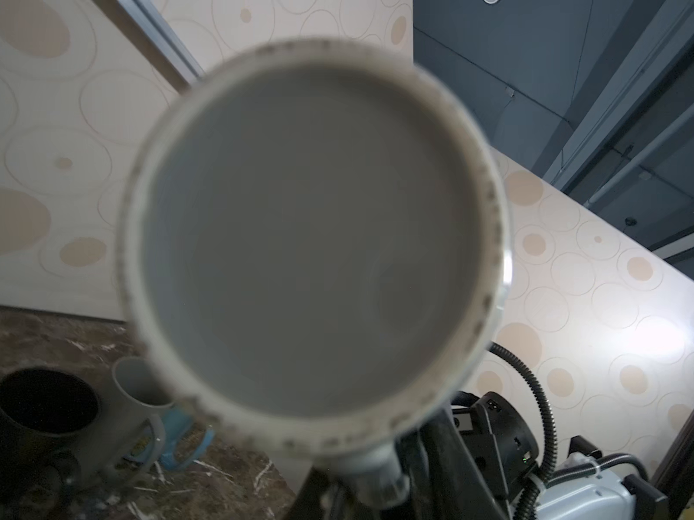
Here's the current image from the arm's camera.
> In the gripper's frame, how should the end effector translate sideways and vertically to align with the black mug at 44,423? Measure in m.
left by 0.357 metres; down by 0.189 metres
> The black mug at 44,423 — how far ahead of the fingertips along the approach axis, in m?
approximately 0.142 metres
